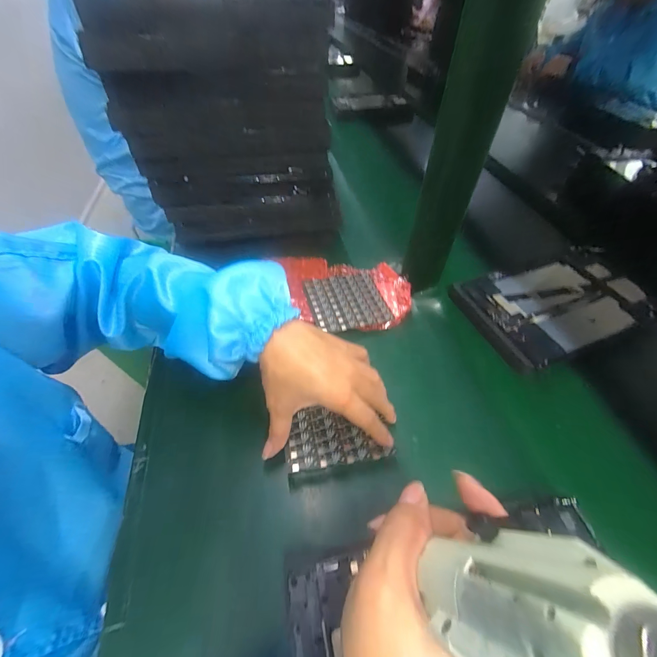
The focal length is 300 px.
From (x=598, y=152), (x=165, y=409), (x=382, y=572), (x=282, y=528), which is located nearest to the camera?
(x=382, y=572)

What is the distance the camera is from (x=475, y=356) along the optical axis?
1.215 feet

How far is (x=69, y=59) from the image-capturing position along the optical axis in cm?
69.1

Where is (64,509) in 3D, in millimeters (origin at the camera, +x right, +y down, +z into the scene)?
(-203, 138, 232)

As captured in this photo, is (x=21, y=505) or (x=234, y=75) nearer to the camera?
(x=21, y=505)

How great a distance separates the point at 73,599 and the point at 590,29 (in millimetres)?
1781

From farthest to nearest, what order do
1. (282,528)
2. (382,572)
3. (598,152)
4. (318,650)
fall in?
(598,152) > (282,528) > (318,650) > (382,572)

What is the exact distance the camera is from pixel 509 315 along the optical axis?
15.38 inches

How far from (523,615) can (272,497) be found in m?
0.25

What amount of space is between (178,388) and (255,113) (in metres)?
0.33

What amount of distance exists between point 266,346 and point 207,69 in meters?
0.31

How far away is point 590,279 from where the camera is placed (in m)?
0.43

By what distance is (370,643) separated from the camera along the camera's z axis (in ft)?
0.43

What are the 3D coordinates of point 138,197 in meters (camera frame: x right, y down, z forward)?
(-0.559, -0.385, 0.892)

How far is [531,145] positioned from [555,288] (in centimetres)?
87.7

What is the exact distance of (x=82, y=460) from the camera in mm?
254

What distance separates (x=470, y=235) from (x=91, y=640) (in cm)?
79.6

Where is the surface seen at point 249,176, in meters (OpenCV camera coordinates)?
(-0.104, -0.200, 0.400)

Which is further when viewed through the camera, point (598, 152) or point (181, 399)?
point (598, 152)

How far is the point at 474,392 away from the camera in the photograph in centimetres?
34.9

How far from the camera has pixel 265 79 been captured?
0.34 metres

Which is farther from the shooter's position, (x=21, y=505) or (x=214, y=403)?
(x=214, y=403)

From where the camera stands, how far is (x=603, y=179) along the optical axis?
616mm
